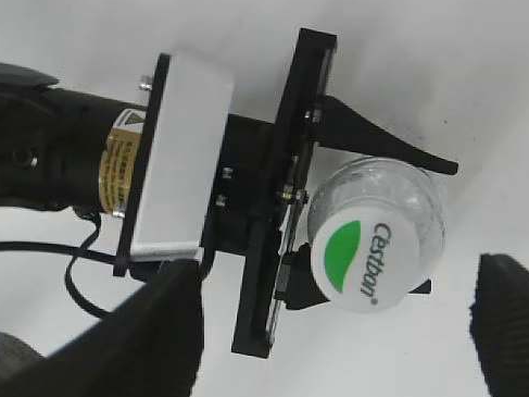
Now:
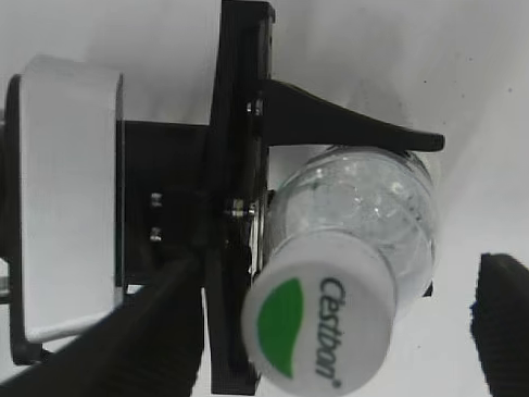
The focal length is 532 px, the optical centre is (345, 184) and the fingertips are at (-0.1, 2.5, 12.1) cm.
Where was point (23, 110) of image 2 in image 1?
[169, 79]
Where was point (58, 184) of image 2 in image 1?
[182, 137]
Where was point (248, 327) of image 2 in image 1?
[318, 251]
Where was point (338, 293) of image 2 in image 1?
[386, 235]
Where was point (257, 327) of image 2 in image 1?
[325, 252]
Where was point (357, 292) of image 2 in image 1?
[399, 236]
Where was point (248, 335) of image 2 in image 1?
[317, 257]
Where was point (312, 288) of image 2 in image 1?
[368, 229]
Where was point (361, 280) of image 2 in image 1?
[403, 228]
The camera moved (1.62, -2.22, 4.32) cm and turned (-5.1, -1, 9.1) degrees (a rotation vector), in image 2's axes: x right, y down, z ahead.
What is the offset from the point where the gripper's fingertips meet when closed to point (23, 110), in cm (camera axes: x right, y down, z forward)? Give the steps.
In image 1: (169, 79)
Lens distortion: small
Without the rotation = (169, 79) rotated by (5.1, 1, -9.1) degrees = (158, 59)
Parallax in x = 158 - 23 = 135 px
Pixels from centre = 158 - 345 = -187 px
Depth = (focal length × move right - pixels from centre × move ahead) / parallax = (532 × 1.62 - (-187) × 4.32) / 135 = (861.84 - (-807.84)) / 135 = 1669.68 / 135 = 12.4 cm
Right of the camera = (x - centre x) × depth / focal length = (23 - 345) × 12.4 / 532 = -7.5 cm
Down from the camera = (y - centre y) × depth / focal length = (110 - 184) × 12.4 / 532 = -1.7 cm
From the fingertips = (right, down, depth) - fingertips = (-7.5, -1.7, 12.4) - (-0.1, 2.5, 12.1) = (-7.4, -4.2, 0.3) cm
Between the fingers? no
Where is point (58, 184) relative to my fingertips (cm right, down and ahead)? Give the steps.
In image 1: (182, 137)
Lens distortion: small
Without the rotation = (182, 137) rotated by (5.1, 1, -9.1) degrees = (181, 115)
Parallax in x = 181 - 58 = 123 px
Pixels from centre = 181 - 345 = -164 px
Depth = (focal length × move right - pixels from centre × move ahead) / parallax = (532 × 1.62 - (-164) × 4.32) / 123 = (861.84 - (-708.48)) / 123 = 1570.32 / 123 = 12.8 cm
Right of the camera = (x - centre x) × depth / focal length = (58 - 345) × 12.8 / 532 = -6.9 cm
Down from the camera = (y - centre y) × depth / focal length = (184 - 184) × 12.8 / 532 = 0.0 cm
From the fingertips = (right, down, depth) - fingertips = (-6.9, 0.0, 12.8) - (-0.1, 2.5, 12.1) = (-6.8, -2.5, 0.7) cm
Between the fingers? no
